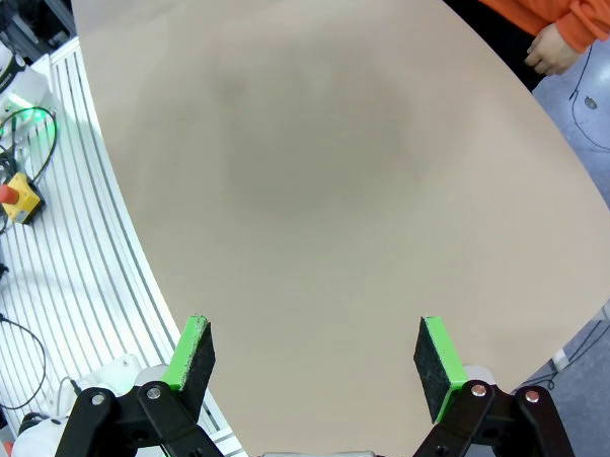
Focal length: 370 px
farthest of the point at 272,137 and the point at 6,319: the point at 6,319
viewer distance to the point at 146,7: 568mm
closer to viewer the point at 406,20 vs the point at 58,421: the point at 58,421
estimated 3D distance, the point at 474,358 to the point at 272,137: 374mm
depth reading for the point at 162,92: 508mm
Euclidean the point at 6,319–the point at 58,421: 401mm
distance camera to the point at 474,358: 385mm
